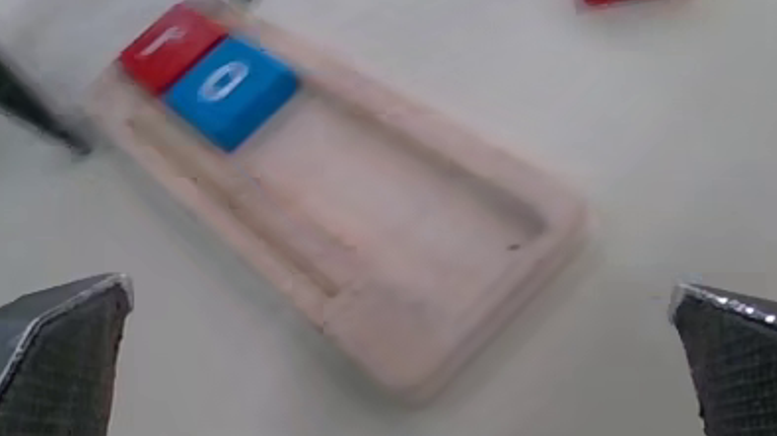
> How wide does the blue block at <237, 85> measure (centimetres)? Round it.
Just about 3 centimetres.
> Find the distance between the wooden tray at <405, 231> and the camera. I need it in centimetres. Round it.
Close to 18 centimetres.
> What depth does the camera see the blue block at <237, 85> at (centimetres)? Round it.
Around 23 centimetres.
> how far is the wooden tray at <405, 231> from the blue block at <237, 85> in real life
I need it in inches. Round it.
Roughly 3 inches.
